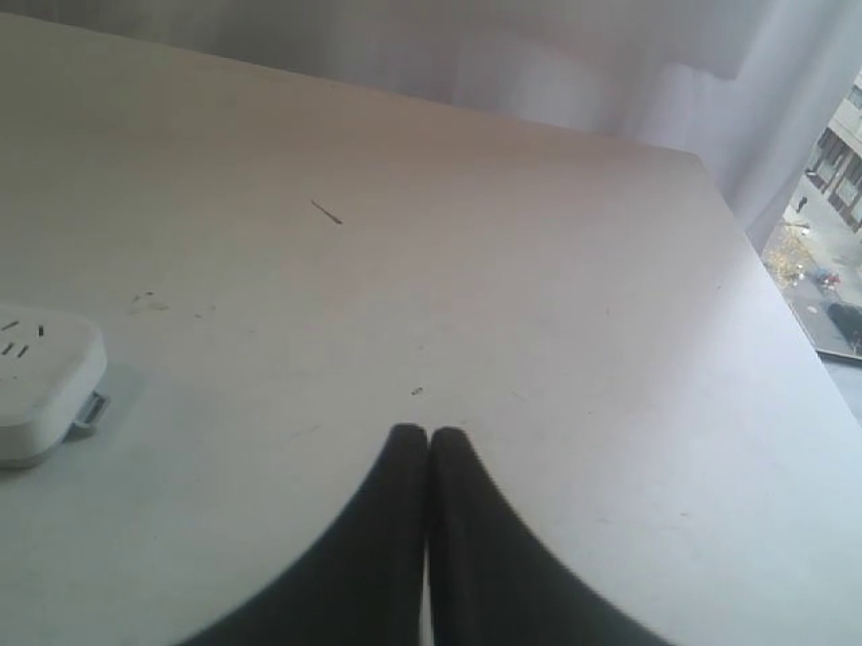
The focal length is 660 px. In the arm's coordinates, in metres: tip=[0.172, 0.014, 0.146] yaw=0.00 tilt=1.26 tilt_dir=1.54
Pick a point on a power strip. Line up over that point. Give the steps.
Power strip: pixel (51, 350)
Going straight down, the gripper lands: below the picture
Offset right in the picture ≈ -0.144 m
Offset up in the picture ≈ 0.130 m
Picture right, in the arm's axes = (cos(yaw), sin(yaw)) = (cos(0.00), sin(0.00)) = (1.000, 0.000)
Picture up, in the arm's axes = (-sin(yaw), cos(yaw)) = (0.000, 1.000)
Move = offset right · picture right + offset up · picture up = -0.144 · (1.000, 0.000) + 0.130 · (0.000, 1.000) = (-0.144, 0.130) m
Target = tip + move = (0.172, 0.014) + (-0.144, 0.130) = (0.028, 0.144) m
Distance to move = √((-0.144)² + 0.130²) = 0.194 m
Lined up before the move (within 0.02 m)? 0.194 ≥ 0.02, so no
